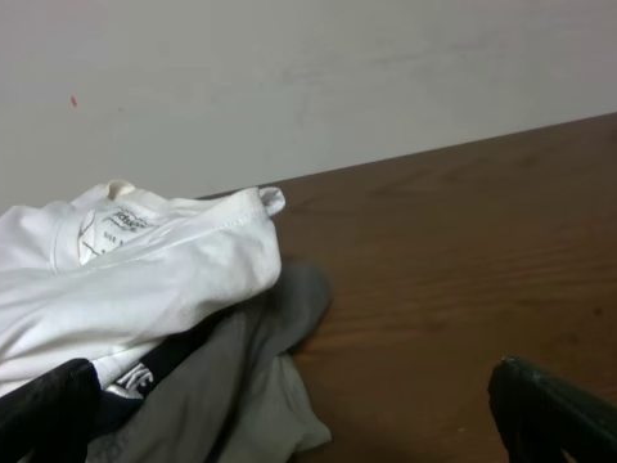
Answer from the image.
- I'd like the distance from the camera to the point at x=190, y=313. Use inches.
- Approx. 8.6 inches.
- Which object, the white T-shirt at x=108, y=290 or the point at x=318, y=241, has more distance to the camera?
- The point at x=318, y=241.
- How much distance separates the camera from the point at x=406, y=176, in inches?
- Approx. 22.5 inches.
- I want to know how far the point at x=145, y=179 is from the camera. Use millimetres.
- Approx. 596 millimetres.
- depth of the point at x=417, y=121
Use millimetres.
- Approx. 618 millimetres.
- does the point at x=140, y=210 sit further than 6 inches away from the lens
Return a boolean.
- True
